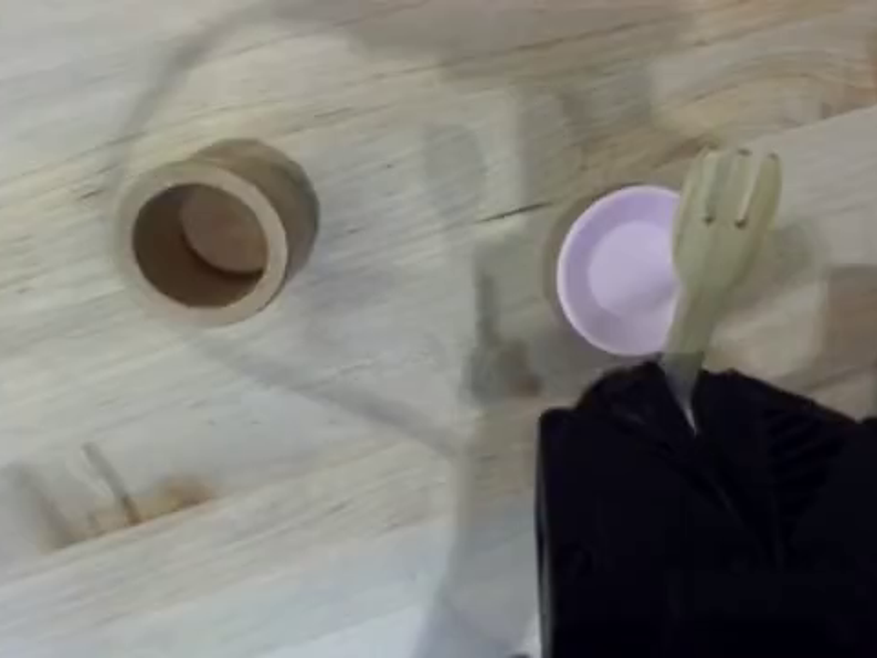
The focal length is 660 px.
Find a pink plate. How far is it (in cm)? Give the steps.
Pixel: (616, 273)
Edges: (616, 353), (619, 190)
Apparent size = √((619 - 616)² + (353 - 190)²) = 163 px
Physical size ≈ 7.5 cm
Depth = focal length · physical size / apparent size = 660 · 7.5 / 163 = 30.4 cm
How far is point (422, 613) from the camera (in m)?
0.35
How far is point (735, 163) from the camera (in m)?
0.18
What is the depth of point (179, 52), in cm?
26.5
